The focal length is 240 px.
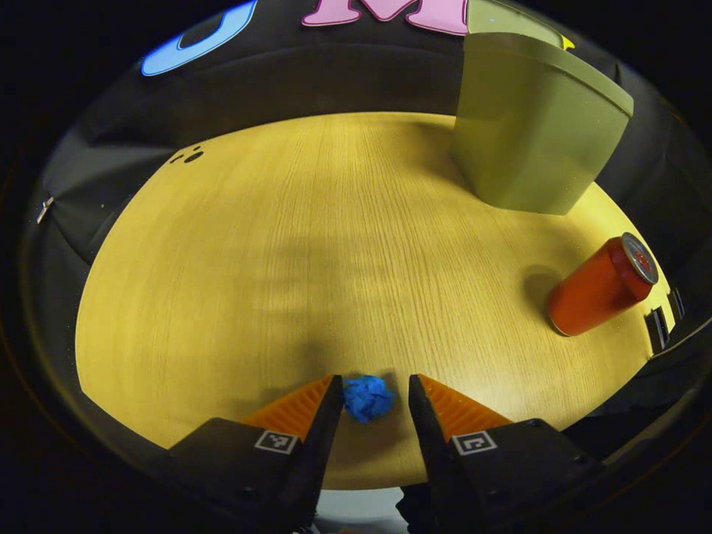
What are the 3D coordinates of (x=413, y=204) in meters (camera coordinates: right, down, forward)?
(0.064, -0.081, 0.255)

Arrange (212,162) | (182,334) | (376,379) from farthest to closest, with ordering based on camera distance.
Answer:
(212,162) > (182,334) > (376,379)

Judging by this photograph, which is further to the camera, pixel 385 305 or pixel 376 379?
pixel 385 305

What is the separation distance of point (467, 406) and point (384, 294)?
0.396ft

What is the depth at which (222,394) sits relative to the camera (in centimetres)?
14.4

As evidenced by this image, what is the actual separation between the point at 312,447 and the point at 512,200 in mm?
317

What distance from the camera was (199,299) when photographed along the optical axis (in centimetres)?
19.6

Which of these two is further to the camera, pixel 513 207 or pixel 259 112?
pixel 259 112

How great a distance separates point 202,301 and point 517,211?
38.0 cm

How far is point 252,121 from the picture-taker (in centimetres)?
44.9

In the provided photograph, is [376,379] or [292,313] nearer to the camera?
[376,379]

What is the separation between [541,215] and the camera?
24.4 cm

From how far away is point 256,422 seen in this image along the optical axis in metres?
0.076

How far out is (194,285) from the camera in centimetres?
20.6

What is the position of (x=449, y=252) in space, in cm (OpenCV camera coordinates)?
(8.9, -1.6, 21.4)

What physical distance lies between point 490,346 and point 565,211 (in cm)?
26.3

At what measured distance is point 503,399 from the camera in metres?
0.131

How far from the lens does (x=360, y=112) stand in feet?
1.539

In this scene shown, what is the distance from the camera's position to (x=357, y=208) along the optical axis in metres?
0.255

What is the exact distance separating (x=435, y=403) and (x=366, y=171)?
0.304 m

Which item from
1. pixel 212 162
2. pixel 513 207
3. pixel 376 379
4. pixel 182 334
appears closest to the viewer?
pixel 376 379

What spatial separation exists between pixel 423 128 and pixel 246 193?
1.226 feet

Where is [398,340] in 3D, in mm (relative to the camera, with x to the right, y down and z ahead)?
(32, 63, 168)
